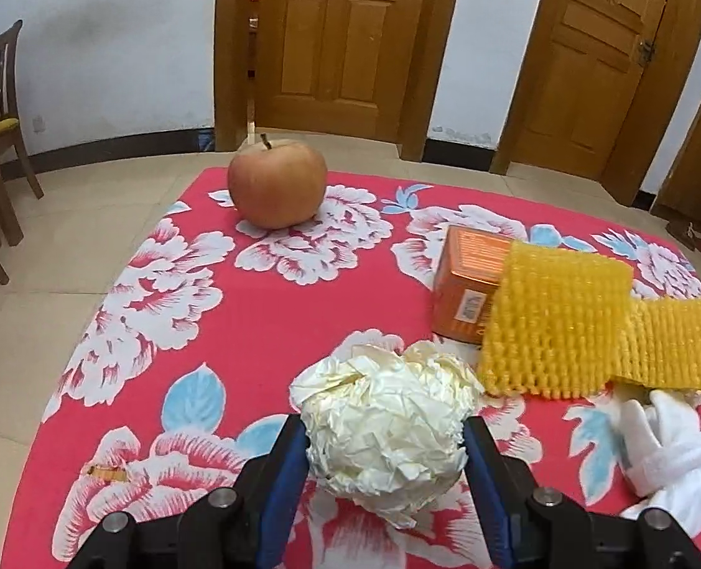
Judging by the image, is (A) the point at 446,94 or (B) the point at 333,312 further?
(A) the point at 446,94

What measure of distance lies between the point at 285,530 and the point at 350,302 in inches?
6.04

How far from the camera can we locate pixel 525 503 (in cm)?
6.6

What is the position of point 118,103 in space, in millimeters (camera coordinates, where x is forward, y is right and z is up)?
(1480, -1156, 917)

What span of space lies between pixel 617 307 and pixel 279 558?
187 millimetres

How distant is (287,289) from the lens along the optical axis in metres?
0.227

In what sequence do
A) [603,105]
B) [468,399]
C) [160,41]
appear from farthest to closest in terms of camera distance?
[603,105], [160,41], [468,399]

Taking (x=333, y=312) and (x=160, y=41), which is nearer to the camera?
(x=333, y=312)

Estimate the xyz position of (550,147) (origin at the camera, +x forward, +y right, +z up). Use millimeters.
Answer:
(1890, 1116, 824)

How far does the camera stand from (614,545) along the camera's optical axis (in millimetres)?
51

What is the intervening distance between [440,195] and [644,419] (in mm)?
254

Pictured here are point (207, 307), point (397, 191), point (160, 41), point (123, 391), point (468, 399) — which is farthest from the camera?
point (160, 41)

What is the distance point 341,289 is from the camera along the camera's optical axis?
23.1cm

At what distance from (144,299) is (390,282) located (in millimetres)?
155

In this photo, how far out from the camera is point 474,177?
5.599 feet

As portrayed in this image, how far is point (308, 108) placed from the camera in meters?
1.857

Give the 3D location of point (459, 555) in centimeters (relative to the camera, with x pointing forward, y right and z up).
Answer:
(11.9, 4.1, -10.6)

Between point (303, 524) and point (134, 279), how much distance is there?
0.185 m

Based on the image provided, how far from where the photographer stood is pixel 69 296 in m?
0.975

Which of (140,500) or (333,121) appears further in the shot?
(333,121)

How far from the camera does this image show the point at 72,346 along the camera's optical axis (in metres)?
0.845

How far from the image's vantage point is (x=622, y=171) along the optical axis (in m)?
1.805
